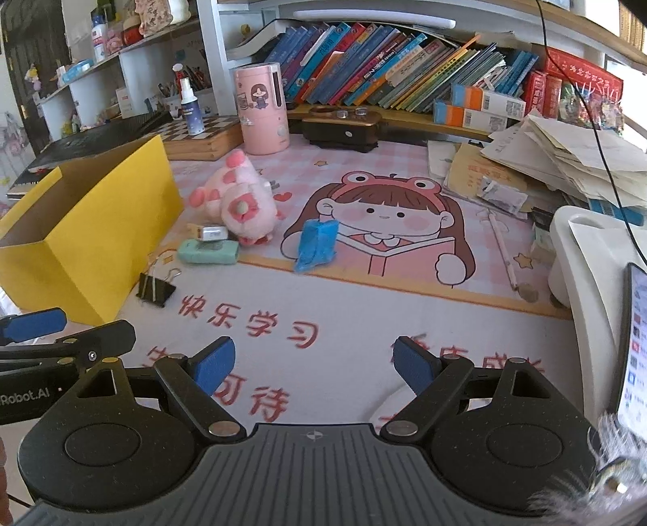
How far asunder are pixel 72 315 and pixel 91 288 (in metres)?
0.068

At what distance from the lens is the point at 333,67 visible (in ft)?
1.706

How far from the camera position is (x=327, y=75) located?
535 millimetres

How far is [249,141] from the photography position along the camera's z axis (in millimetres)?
487

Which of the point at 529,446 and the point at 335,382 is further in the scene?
the point at 335,382

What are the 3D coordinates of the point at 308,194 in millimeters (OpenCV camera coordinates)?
(-6, -98, 388)

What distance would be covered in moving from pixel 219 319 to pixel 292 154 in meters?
0.341

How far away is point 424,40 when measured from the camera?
428mm

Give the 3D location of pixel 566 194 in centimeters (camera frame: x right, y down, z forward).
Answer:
(37.8, -11.2, 32.1)

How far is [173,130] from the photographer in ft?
1.842

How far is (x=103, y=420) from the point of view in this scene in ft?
0.162

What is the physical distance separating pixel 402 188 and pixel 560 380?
30.1 centimetres

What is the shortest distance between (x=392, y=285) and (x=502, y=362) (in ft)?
0.393

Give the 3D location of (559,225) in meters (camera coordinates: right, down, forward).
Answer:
(0.225, -0.039, 0.205)

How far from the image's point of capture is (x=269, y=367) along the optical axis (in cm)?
21.8

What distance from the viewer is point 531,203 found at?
332 millimetres

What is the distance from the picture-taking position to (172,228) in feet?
1.186

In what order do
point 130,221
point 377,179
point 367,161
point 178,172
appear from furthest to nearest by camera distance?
point 178,172, point 367,161, point 377,179, point 130,221

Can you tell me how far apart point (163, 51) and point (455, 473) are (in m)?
1.158

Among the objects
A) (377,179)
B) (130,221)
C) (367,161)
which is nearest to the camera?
(130,221)

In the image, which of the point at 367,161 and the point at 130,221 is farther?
the point at 367,161

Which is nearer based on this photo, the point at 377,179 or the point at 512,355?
the point at 512,355

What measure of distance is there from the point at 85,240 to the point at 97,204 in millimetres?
39
